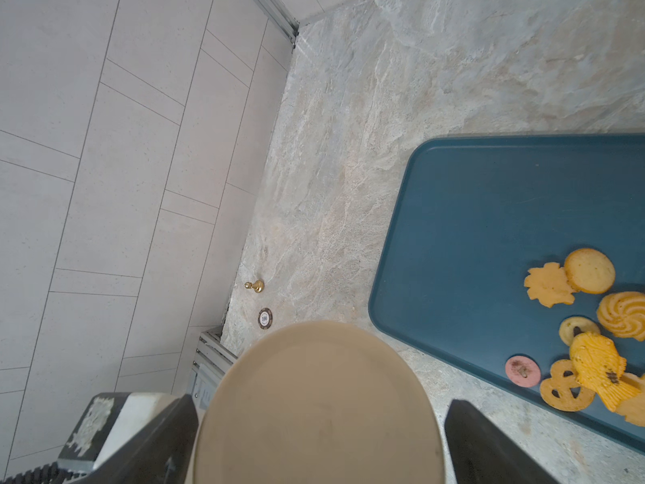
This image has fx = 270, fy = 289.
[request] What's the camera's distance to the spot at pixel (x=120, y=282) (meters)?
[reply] Close to 0.519 m.
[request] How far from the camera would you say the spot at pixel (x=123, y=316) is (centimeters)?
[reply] About 53.2 cm from the camera.
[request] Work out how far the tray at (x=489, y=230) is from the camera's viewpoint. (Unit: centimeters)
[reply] The tray at (x=489, y=230) sits about 34.2 cm away.
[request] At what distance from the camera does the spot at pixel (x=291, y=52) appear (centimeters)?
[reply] I'd estimate 71.3 cm.
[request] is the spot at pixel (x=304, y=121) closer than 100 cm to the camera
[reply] Yes.
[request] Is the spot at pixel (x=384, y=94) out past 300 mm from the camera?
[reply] Yes.
